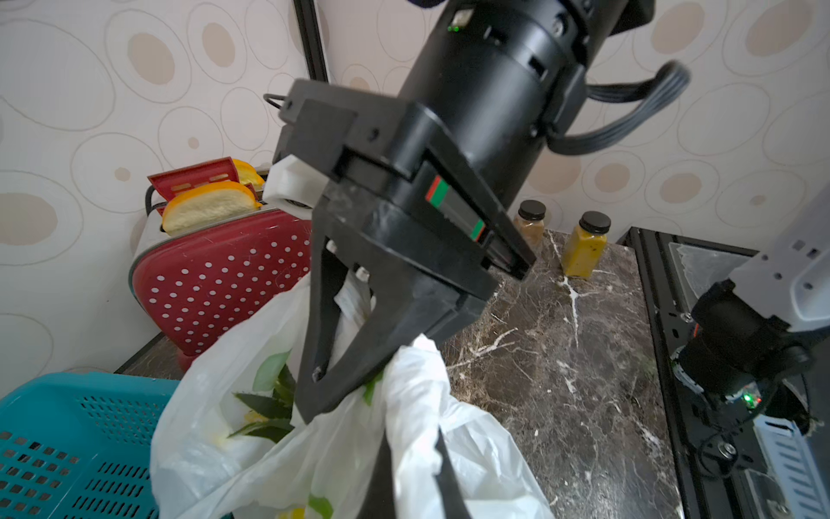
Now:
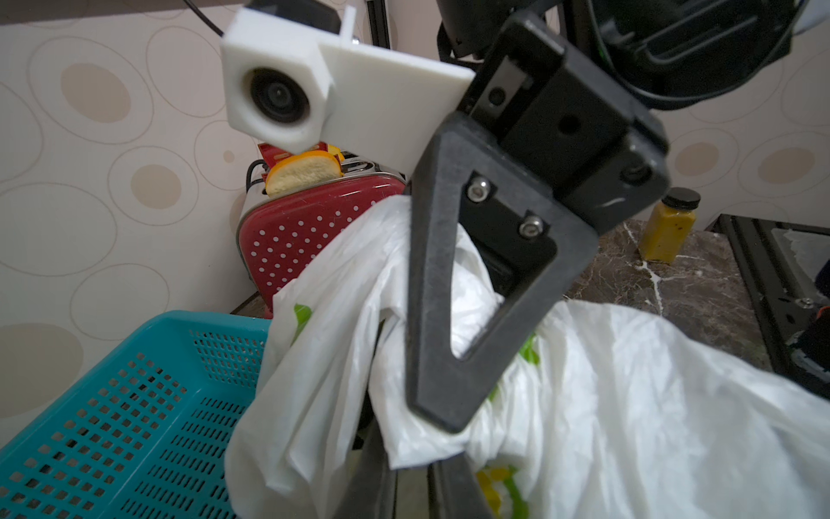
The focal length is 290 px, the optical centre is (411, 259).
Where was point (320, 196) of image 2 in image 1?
[230, 234]
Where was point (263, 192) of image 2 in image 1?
[161, 229]
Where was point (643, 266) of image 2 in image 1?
[564, 282]
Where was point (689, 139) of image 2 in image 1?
[605, 159]
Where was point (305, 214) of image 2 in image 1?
[213, 254]
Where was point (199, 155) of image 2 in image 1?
[78, 176]
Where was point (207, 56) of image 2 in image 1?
[77, 56]
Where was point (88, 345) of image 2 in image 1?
out of view
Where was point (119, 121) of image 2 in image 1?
out of view
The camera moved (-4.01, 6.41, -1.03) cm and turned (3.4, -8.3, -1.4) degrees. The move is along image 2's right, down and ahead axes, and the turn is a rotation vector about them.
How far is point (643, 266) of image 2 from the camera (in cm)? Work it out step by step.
Match in image 1: (564, 282)
Lens distortion: small
Corrected for the turn = (564, 282) rotated by (-3.4, 8.3, 1.4) degrees = (623, 307)
Disparity in y = 307 - 266 = 41 px
Pixels from centre = 307 - 259 = 48 px
Depth = (focal length * move down - pixels from centre * move ahead) / disparity = (290 * 6.41 - 48 * (-1.03)) / 41 = (1858.9 - (-49.44)) / 41 = 1908.34 / 41 = 46.5 cm
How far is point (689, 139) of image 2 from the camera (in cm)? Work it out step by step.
Match in image 1: (605, 159)
Lens distortion: small
Corrected for the turn = (605, 159) rotated by (-3.4, 8.3, 1.4) degrees = (671, 173)
Disparity in y = 173 - 139 = 34 px
Pixels from centre = 173 - 259 = -86 px
Depth = (focal length * move down - pixels from centre * move ahead) / disparity = (290 * 6.41 - (-86) * (-1.03)) / 34 = (1858.9 - 88.58) / 34 = 1770.32 / 34 = 52.1 cm
